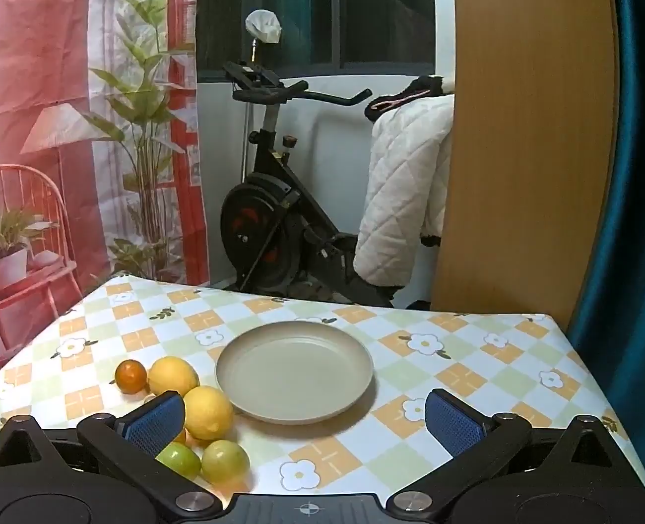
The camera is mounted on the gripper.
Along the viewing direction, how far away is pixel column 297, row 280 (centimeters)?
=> 153.8 cm
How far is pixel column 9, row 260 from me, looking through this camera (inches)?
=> 29.5 in
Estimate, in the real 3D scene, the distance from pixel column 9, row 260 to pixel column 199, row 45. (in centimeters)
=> 133.6 cm
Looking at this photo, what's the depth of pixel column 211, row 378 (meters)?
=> 0.450 m
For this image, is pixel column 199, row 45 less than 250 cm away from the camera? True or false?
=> true
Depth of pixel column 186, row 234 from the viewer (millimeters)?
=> 1250 mm
